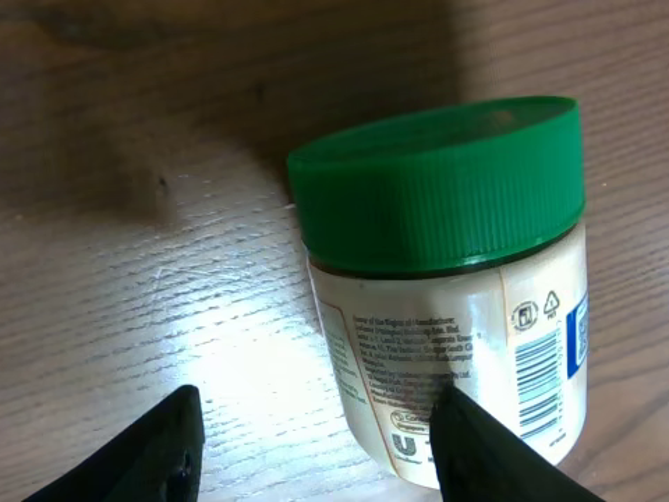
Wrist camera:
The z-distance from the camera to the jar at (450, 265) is 0.09 meters.
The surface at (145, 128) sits 0.12 meters from the camera.
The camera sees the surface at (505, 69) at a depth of 0.14 meters.
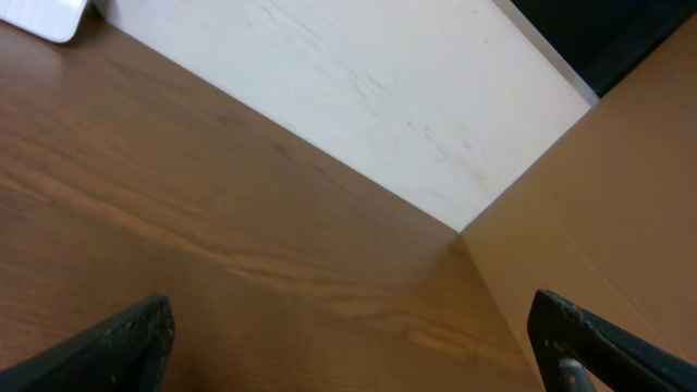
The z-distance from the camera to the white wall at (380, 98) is 0.58 meters.
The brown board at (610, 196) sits 0.54 meters from the camera.
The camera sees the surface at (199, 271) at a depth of 0.28 meters.
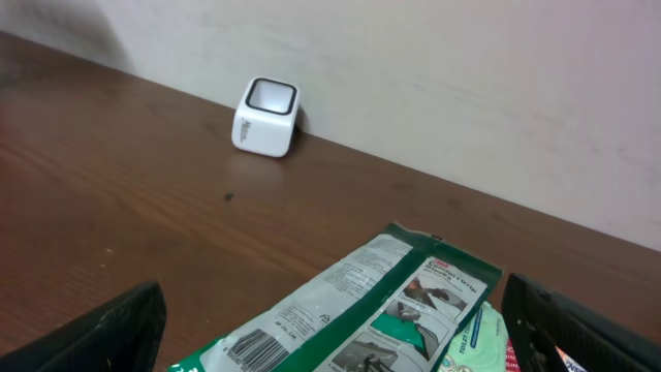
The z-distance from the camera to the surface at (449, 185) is 0.59 meters.
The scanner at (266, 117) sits 0.49 meters from the camera.
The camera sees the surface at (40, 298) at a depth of 0.25 meters.
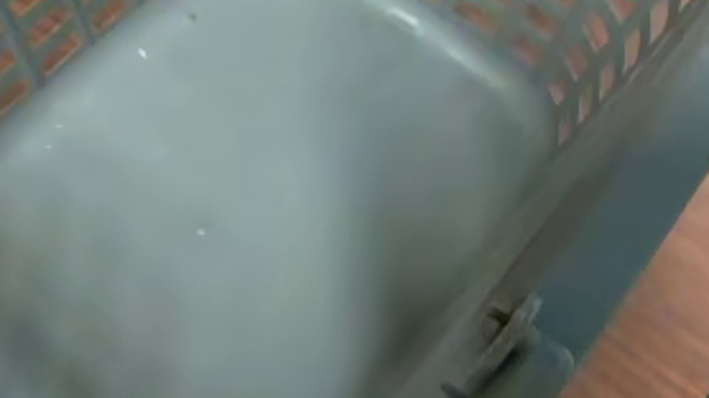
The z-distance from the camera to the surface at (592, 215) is 0.15 meters.
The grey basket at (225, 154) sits 0.44 meters from the camera.
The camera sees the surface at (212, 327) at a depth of 0.40 meters.
